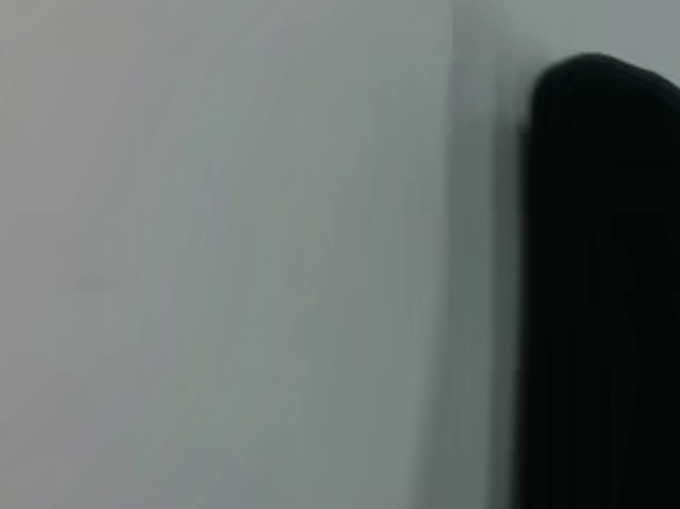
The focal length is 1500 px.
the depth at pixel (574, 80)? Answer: 25.8 cm
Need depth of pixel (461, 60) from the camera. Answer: 24.5 cm
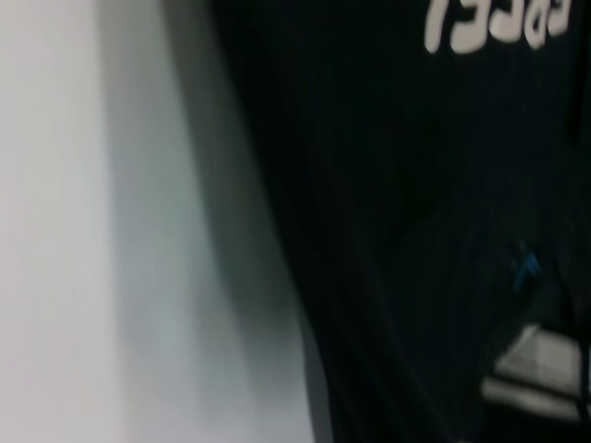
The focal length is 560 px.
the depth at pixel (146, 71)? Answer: 16.6 cm
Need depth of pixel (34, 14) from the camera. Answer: 14.3 cm
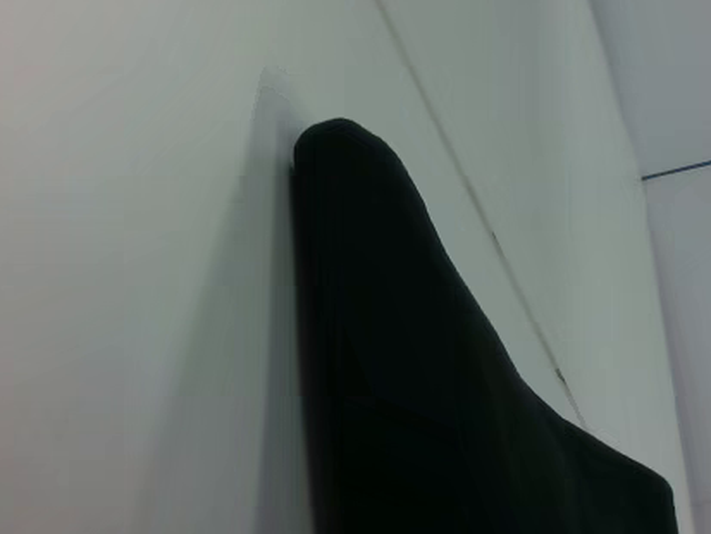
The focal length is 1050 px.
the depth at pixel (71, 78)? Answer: 17.7 cm
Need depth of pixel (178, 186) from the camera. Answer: 20.3 cm
